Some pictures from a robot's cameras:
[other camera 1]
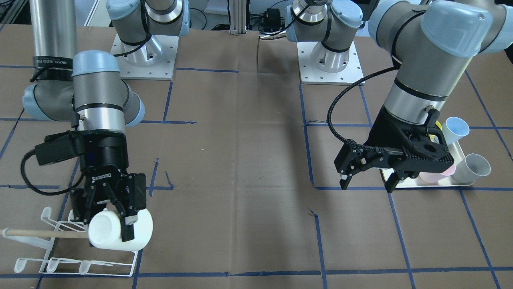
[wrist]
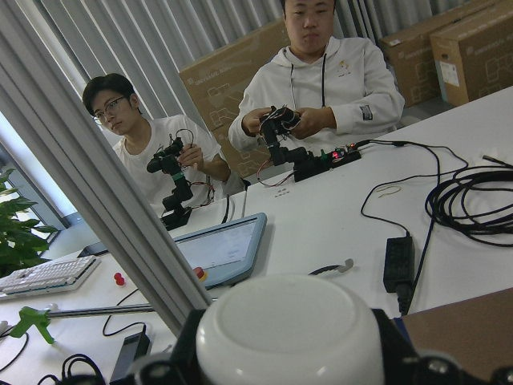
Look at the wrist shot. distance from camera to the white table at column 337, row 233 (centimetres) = 81.5
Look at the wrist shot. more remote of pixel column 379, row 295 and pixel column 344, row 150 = pixel column 344, row 150
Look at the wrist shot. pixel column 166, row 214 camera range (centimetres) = 117.8
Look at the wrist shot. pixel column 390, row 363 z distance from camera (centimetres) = 12.4
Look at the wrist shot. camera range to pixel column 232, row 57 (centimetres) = 271.1
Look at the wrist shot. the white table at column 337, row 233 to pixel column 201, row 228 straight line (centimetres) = 43.3
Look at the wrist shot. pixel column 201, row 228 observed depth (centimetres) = 108.7
